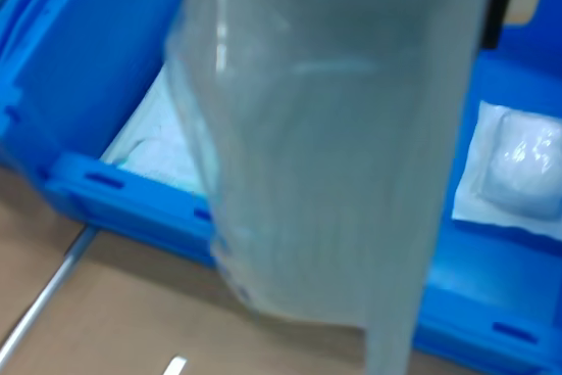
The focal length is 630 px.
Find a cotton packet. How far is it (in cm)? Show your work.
Pixel: (524, 155)
Edge pixels: (513, 226), (537, 113)
Size in the image = sqrt((537 - 513)^2 + (226 - 113)^2) = 116 px
Actual size: about 6.9 cm
Distance from the camera = focal length * actual size / size in the image = 630 * 6.9 / 116 = 37.5 cm
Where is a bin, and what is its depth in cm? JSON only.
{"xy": [545, 315], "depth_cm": 35.1}
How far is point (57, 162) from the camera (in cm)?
32.2
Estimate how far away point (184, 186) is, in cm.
35.6
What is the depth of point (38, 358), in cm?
32.7
